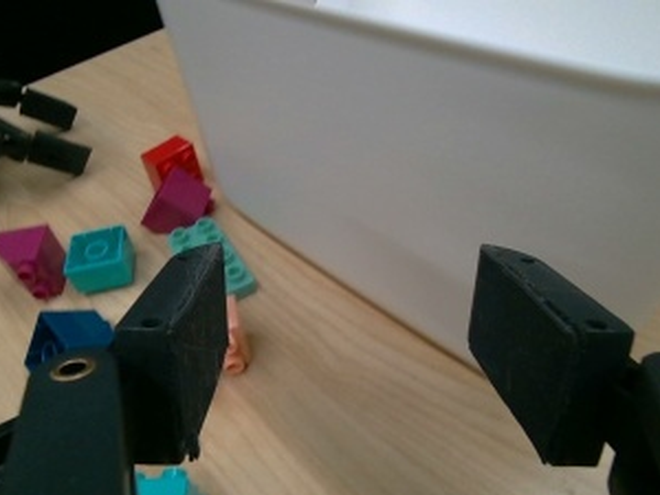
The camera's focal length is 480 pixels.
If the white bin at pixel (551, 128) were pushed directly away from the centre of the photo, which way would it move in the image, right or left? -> Right.
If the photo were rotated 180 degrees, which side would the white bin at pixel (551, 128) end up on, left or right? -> Left.
